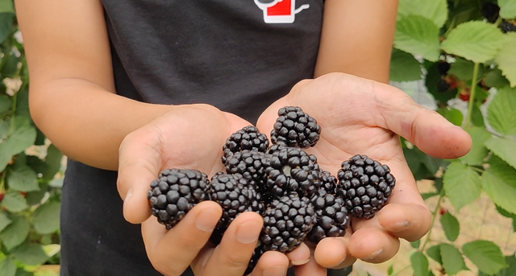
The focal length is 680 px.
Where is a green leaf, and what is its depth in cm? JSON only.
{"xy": [474, 41], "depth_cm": 53.4}
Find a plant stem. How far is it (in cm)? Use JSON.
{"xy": [472, 95], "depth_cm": 56.0}
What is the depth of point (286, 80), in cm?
54.5
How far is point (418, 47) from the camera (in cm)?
54.4
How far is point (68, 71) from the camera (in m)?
0.497
